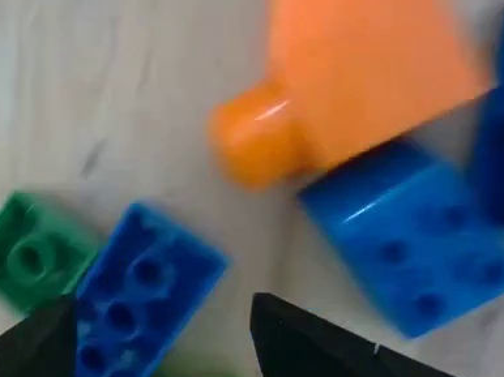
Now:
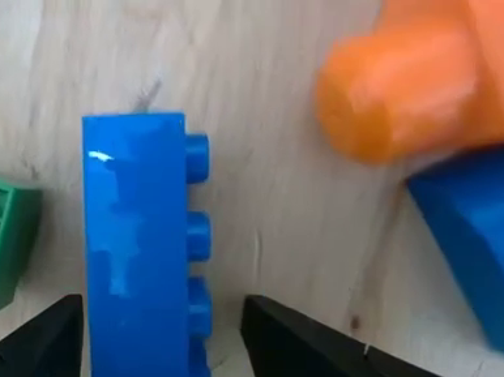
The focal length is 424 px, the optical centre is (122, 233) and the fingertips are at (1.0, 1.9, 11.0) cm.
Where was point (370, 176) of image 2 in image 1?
[269, 194]
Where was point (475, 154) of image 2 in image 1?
[336, 171]
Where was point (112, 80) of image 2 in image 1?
[68, 146]
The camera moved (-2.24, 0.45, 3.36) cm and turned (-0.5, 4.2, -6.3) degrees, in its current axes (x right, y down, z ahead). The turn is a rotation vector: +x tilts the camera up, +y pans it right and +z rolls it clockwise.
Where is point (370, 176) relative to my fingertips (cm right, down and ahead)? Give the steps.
In image 1: (269, 194)
Lens distortion: small
With the camera's turn undone = (269, 194) rotated by (0.5, -4.2, 6.3) degrees = (239, 206)
Disparity in x = 239 - 370 = -131 px
Pixels from centre = 239 - 122 = 117 px
Depth = (focal length × move right - pixels from centre × move ahead) / disparity = (424 × (-2.24) - 117 × 3.36) / (-131) = (-949.76 - 393.12) / (-131) = -1342.88 / (-131) = 10.3 cm
Right of the camera = (x - centre x) × depth / focal length = (370 - 122) × 10.3 / 424 = 6.0 cm
Down from the camera = (y - centre y) × depth / focal length = (176 - 233) × 10.3 / 424 = -1.4 cm
Offset = (right, down, depth) - fingertips = (6.0, -1.4, 10.3) - (1.0, 1.9, 11.0) = (5.0, -3.3, -0.7) cm
Between the fingers? no
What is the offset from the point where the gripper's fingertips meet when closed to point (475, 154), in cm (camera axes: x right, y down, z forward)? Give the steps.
In image 1: (336, 171)
Lens distortion: small
With the camera's turn undone = (336, 171) rotated by (0.5, -4.2, 6.3) degrees = (304, 191)
Disparity in x = 304 - 475 = -171 px
Pixels from centre = 304 - 122 = 182 px
Depth = (focal length × move right - pixels from centre × move ahead) / disparity = (424 × (-2.24) - 182 × 3.36) / (-171) = (-949.76 - 611.52) / (-171) = -1561.28 / (-171) = 9.1 cm
Right of the camera = (x - centre x) × depth / focal length = (475 - 122) × 9.1 / 424 = 7.6 cm
Down from the camera = (y - centre y) × depth / focal length = (154 - 233) × 9.1 / 424 = -1.7 cm
Offset = (right, down, depth) - fingertips = (7.6, -1.7, 9.1) - (1.0, 1.9, 11.0) = (6.6, -3.6, -1.9) cm
Between the fingers? no
